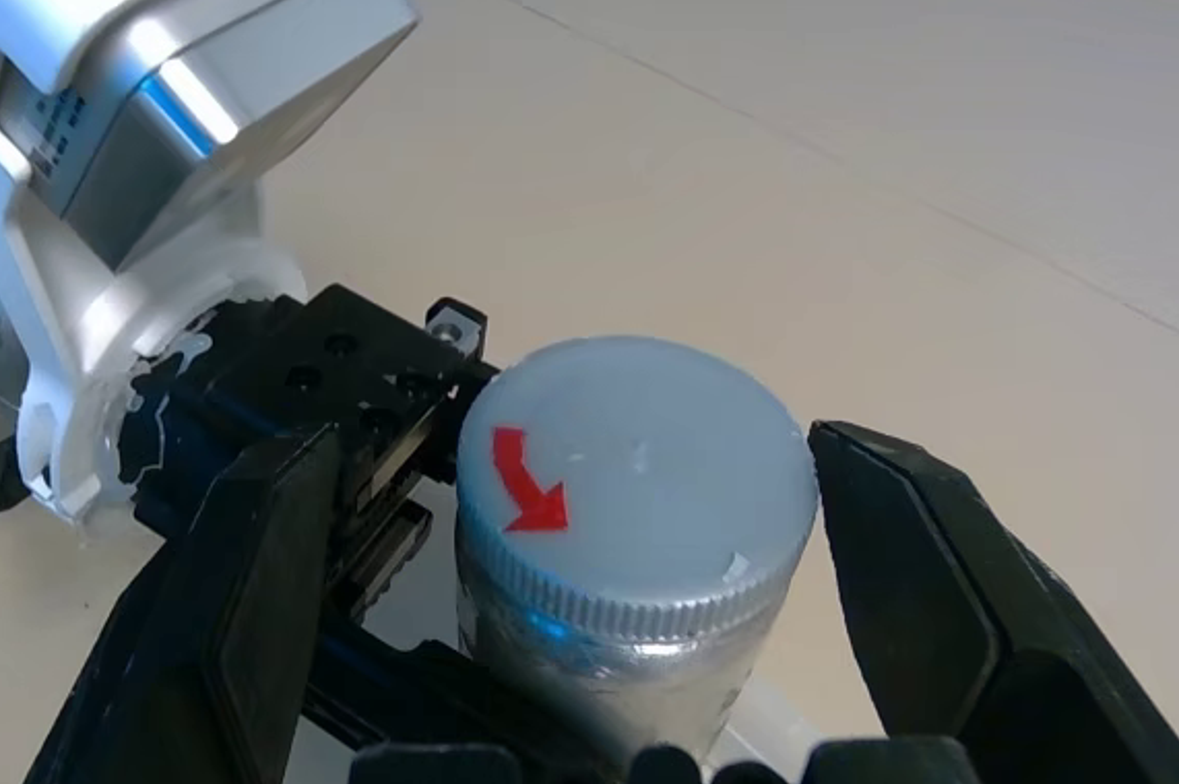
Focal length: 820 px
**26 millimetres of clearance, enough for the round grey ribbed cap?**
no

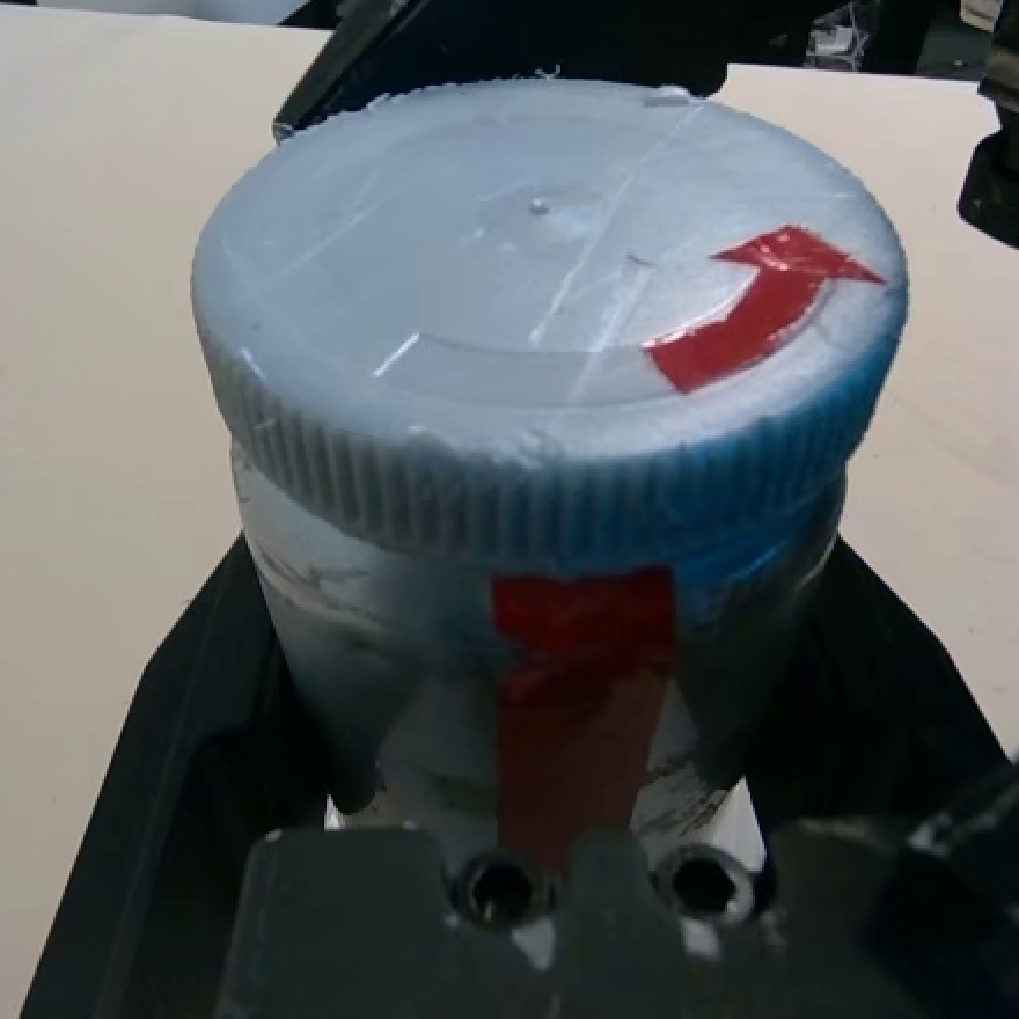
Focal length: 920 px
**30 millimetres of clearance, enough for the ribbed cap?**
no

